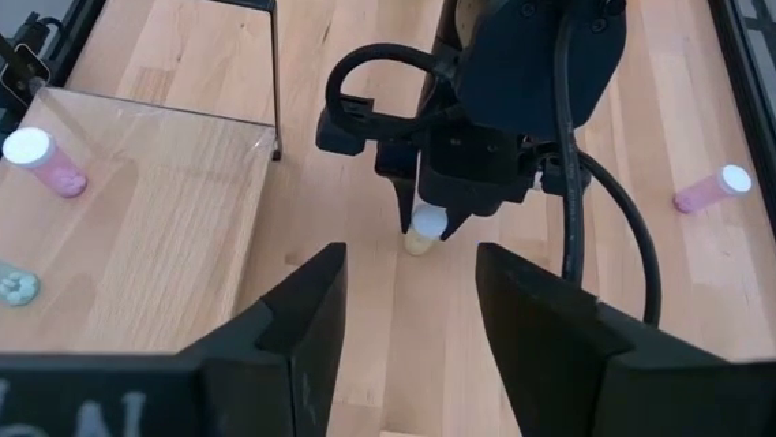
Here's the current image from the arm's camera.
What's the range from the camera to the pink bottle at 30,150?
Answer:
About 0.275 m
